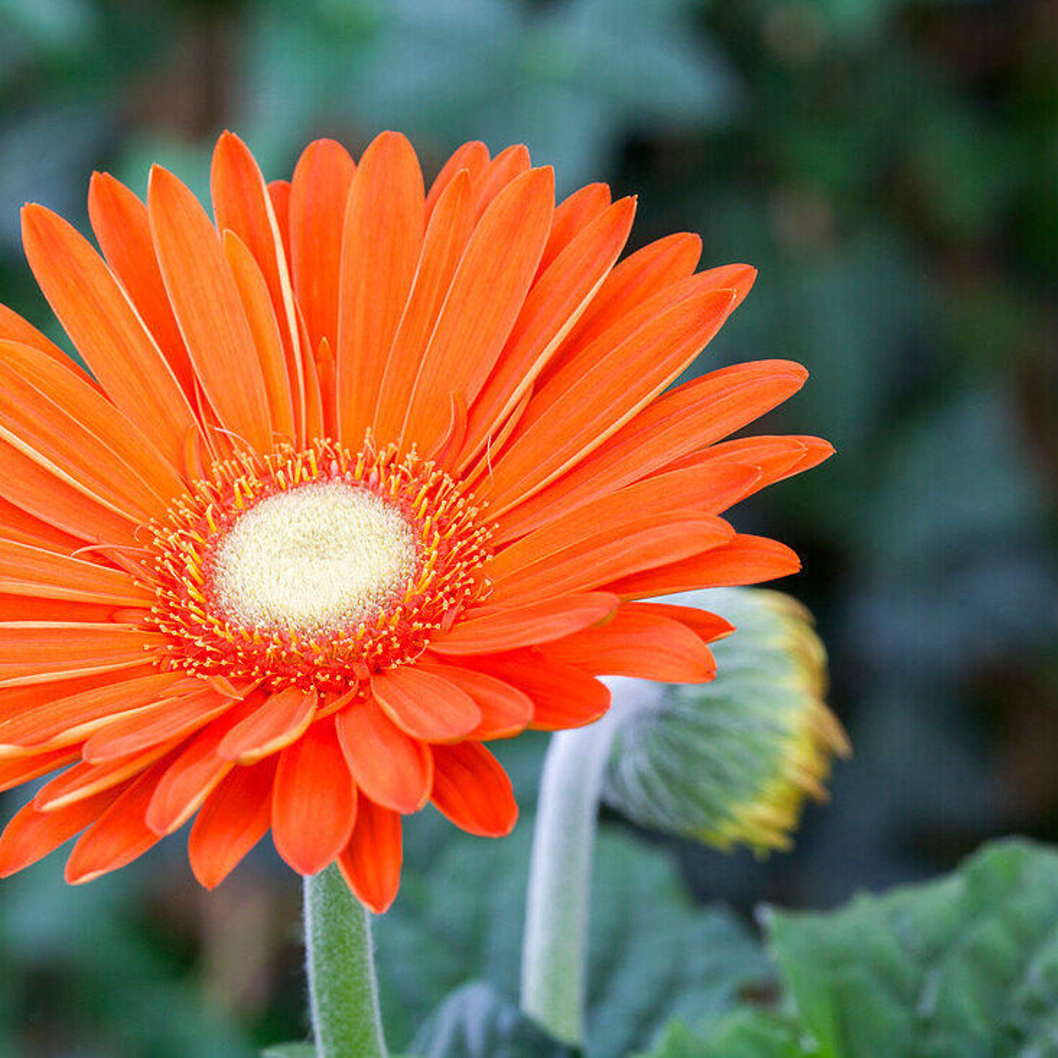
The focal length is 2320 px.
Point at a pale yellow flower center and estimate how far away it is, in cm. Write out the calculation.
Pixel: (315, 559)
Edges: (212, 580), (414, 537)
Apparent span = √((414 − 212)² + (580 − 537)²) = 207 px
Real span ≈ 2.1 cm
Distance = focal length × real span ÷ apparent span = 2320 × 2.1 ÷ 207 = 23.5 cm
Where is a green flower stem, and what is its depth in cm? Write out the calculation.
Pixel: (567, 868)
Edges: (541, 1026), (608, 677)
Apparent span = √((608 − 541)² + (1026 − 677)²) = 355 px
Real span ≈ 3.4 cm
Distance = focal length × real span ÷ apparent span = 2320 × 3.4 ÷ 355 = 22.2 cm
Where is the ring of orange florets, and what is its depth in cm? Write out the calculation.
Pixel: (315, 650)
Edges: (156, 599), (490, 536)
Apparent span = √((490 − 156)² + (599 − 536)²) = 340 px
Real span ≈ 3.4 cm
Distance = focal length × real span ÷ apparent span = 2320 × 3.4 ÷ 340 = 23.2 cm
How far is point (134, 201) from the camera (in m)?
0.228
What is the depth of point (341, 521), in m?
0.238
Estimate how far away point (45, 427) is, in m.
0.223
